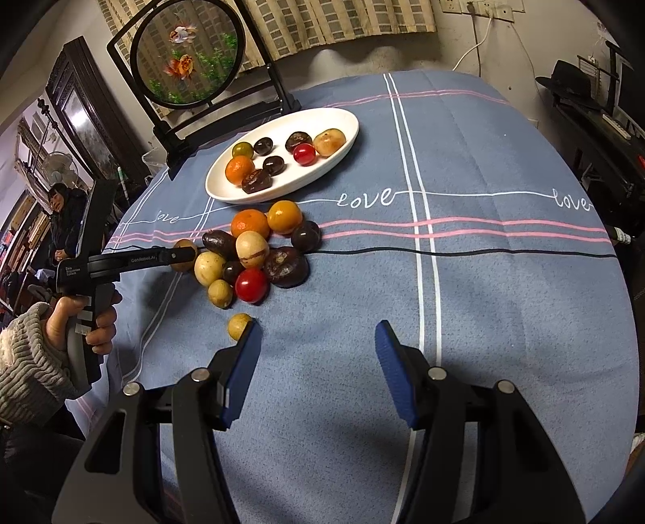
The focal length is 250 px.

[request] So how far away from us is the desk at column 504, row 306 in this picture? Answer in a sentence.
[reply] The depth is 14 centimeters.
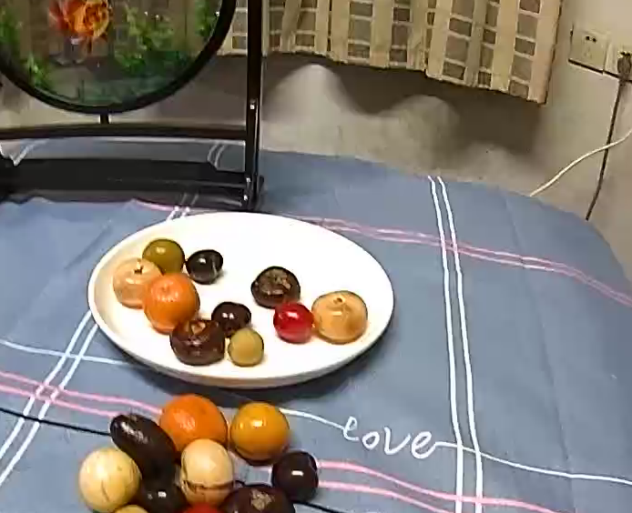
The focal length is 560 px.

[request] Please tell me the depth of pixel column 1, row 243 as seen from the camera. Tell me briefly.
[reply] Looks like 55 centimeters.
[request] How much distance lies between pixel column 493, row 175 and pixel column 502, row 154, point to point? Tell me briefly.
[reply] 6 centimeters or so.
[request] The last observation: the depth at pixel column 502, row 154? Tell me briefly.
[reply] 122 centimeters, roughly.
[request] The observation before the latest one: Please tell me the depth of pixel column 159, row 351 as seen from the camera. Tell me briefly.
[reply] Around 23 centimeters.
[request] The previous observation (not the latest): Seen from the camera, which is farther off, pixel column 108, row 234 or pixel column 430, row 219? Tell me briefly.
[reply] pixel column 108, row 234
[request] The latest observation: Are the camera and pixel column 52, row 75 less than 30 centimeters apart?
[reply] No.
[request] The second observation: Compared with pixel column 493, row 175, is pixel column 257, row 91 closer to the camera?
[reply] Yes.
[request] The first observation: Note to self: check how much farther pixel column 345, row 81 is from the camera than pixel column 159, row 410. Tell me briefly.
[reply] Roughly 45 centimeters.
